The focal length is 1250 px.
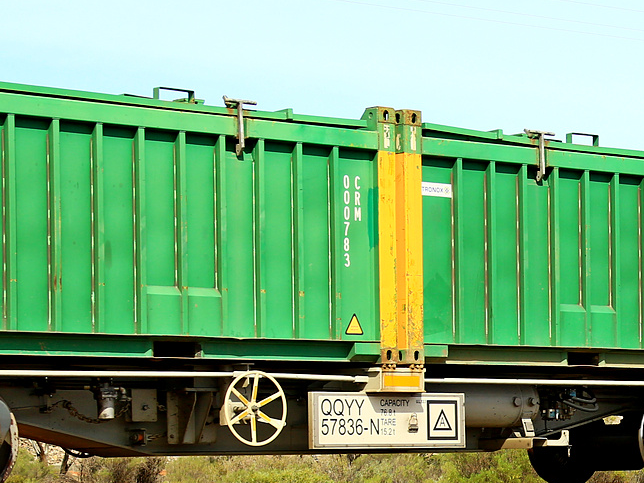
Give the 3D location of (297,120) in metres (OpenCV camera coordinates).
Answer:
(-0.24, -1.21, 12.55)

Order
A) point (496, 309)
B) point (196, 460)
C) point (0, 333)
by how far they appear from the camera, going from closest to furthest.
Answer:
point (0, 333) → point (496, 309) → point (196, 460)

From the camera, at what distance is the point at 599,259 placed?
1387 centimetres

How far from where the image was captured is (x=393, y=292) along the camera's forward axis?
12.7 metres

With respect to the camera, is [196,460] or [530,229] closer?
[530,229]

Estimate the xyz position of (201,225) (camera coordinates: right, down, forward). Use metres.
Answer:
(-1.15, -0.15, 11.99)

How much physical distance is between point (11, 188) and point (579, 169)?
623 centimetres

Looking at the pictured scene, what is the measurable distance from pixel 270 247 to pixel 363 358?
149 cm

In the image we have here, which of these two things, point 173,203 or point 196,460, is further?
point 196,460

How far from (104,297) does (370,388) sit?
9.37 feet

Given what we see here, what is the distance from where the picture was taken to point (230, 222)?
1212 centimetres

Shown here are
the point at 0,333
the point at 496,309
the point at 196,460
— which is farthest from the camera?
the point at 196,460

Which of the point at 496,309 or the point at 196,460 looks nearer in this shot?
the point at 496,309

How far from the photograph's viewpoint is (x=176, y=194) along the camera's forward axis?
1190 cm

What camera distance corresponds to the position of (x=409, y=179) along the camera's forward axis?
505 inches

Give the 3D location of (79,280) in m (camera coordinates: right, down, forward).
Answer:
(-2.22, 0.36, 11.41)

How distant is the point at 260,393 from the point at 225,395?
0.49 metres

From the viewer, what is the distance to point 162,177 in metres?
11.9

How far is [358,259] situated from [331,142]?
1212 mm

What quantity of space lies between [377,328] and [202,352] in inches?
73.8

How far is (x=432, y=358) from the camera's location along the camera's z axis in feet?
42.2

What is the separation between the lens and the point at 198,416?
40.1ft

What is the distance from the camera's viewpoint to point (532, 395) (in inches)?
536
